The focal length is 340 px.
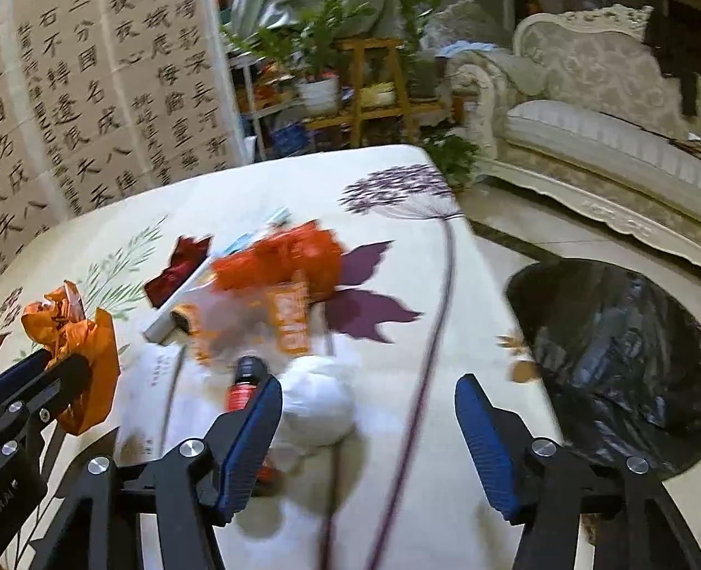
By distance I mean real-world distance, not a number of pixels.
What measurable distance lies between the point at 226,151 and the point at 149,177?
275 mm

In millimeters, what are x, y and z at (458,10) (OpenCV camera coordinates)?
(1017, -2751, 2441)

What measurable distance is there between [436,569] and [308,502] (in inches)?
2.50

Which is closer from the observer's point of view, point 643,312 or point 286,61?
point 643,312

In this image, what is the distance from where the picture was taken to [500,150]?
139.5 centimetres

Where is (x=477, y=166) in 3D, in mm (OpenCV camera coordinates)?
(617, -588, 1526)

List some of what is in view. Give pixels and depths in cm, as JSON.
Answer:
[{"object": "black plastic-lined trash bin", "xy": [628, 360], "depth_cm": 28.0}, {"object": "white crumpled paper ball", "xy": [322, 404], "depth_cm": 13.9}]

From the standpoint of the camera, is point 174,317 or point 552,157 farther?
point 552,157

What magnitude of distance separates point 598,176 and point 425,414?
1.473m

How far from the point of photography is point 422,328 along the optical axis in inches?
7.67

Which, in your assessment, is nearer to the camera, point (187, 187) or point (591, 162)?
point (187, 187)

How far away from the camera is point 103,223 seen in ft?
1.350

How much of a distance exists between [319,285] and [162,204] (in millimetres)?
327

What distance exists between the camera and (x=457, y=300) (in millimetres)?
208

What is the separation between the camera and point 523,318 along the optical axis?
0.350 meters

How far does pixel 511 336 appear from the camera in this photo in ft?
0.592

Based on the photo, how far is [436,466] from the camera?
13.4cm

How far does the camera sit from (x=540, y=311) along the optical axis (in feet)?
1.170
